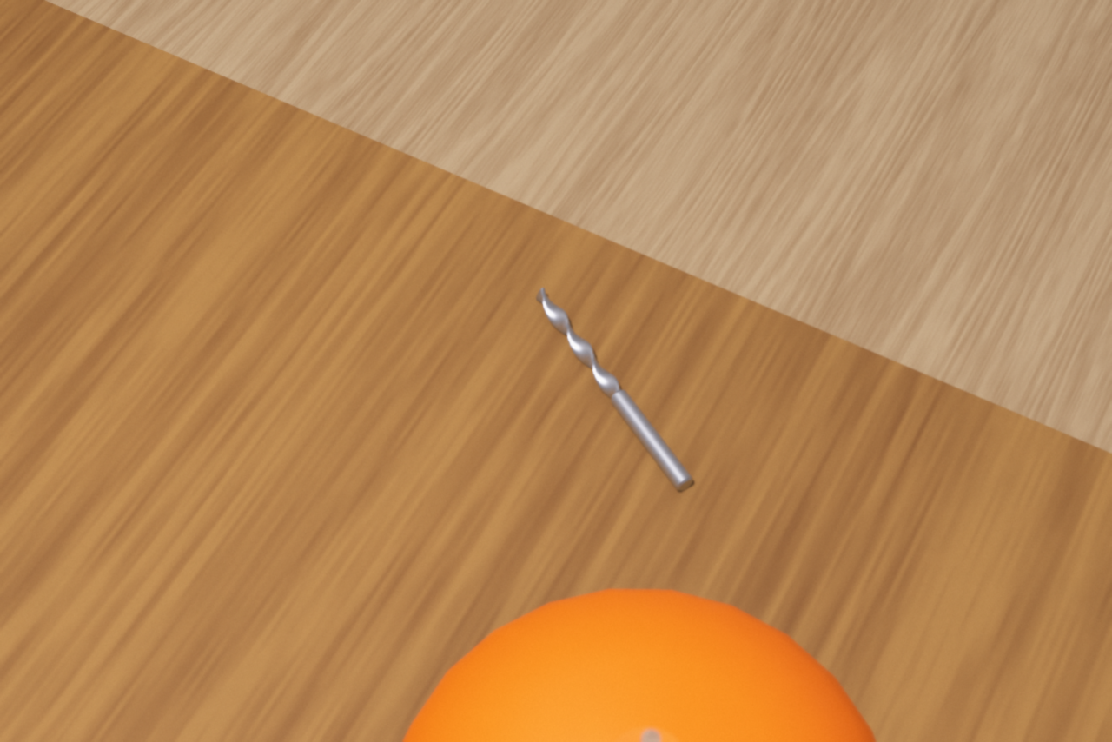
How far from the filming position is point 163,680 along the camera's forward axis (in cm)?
29.6

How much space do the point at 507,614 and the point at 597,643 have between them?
76mm

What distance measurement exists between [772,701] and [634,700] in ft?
0.063

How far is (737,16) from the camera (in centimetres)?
38.5

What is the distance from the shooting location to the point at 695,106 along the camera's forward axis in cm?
37.0

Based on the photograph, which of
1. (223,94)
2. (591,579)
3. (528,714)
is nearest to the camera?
(528,714)

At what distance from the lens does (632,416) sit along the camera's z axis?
12.63 inches

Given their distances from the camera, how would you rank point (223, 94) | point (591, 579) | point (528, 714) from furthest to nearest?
point (223, 94) → point (591, 579) → point (528, 714)

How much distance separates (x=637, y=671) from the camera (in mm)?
223

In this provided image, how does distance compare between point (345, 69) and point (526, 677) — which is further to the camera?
point (345, 69)

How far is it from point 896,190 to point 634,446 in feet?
0.281

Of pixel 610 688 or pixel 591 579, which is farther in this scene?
pixel 591 579

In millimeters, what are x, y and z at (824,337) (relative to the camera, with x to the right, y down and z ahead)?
(54, -7, 335)

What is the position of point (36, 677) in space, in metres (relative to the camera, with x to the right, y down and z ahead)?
(-0.093, 0.055, 0.296)

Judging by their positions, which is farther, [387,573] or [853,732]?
[387,573]

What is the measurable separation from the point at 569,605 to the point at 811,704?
0.037 meters

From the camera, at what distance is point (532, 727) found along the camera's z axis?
0.719ft

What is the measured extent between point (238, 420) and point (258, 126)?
3.00 inches

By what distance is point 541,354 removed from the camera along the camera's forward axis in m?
0.333

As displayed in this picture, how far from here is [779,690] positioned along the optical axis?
0.739 feet

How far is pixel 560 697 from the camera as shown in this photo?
0.221 m

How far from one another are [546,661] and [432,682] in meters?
0.073

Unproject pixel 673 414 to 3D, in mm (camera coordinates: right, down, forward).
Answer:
(23, 8, 325)
